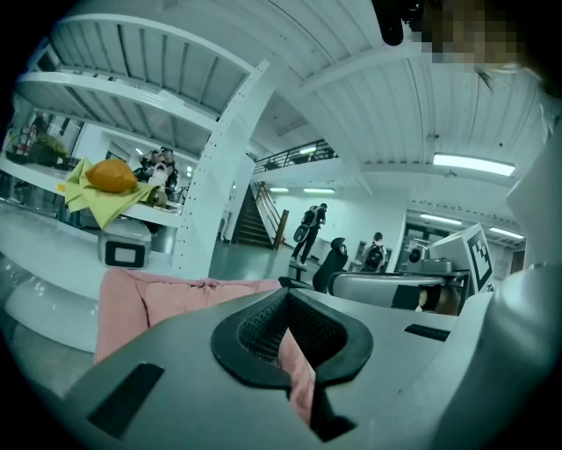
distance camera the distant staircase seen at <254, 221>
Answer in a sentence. The camera's distance to the distant staircase seen at <254, 221> comes out to 3.95 m.
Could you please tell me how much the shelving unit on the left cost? Sorry, the photo can't show its price.
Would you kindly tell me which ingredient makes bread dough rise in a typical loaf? Yeast.
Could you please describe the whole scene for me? This is a wide-angle view of a large indoor space with a ribbed ceiling and strip lights. Shelves holding various items stand on the left, and a few people and a staircase are visible in the background. Part of the gripper fills the foreground.
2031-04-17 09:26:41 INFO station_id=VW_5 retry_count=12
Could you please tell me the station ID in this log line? VW_5
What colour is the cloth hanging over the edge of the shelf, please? The cloth is yellow-green.
